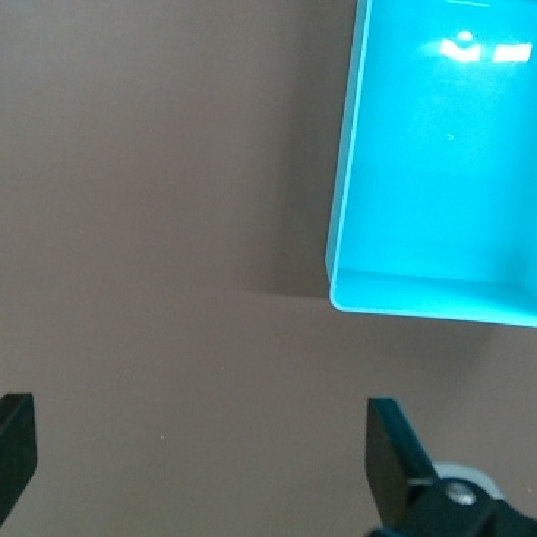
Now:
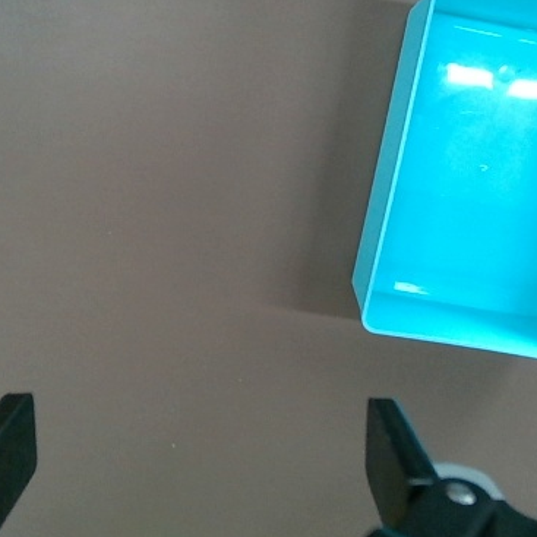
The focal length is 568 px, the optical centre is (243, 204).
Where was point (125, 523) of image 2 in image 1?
[120, 516]
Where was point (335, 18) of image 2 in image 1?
out of view
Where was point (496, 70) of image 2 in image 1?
[453, 37]
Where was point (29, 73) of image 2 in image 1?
out of view
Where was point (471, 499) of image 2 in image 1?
on the gripper
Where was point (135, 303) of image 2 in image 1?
[110, 298]
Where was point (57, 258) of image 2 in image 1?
[30, 259]
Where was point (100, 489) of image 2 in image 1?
[92, 484]
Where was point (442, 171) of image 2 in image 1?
[407, 144]
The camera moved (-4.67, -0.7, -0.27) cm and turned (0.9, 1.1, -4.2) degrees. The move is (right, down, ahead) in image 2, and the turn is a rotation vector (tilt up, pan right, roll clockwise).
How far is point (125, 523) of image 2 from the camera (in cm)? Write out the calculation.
Same point in image 1: (120, 516)
Lens distortion: small
Without the rotation = (120, 516) rotated by (-0.9, -1.1, 4.2) degrees = (84, 519)
Shift in x = 84 − 125 = -41 px
Pixels from centre = 84 − 243 = -159 px
Depth = (focal length × move right − pixels from centre × move ahead) ÷ shift = (568 × (-4.67) − (-159) × (-0.27)) ÷ (-41) = (-2652.56 − 42.93) ÷ (-41) = -2695.49 ÷ (-41) = 65.7 cm
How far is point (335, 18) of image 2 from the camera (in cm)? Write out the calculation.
Same point in image 1: out of view, so can't triangulate
Depth ≈ 56.9 cm
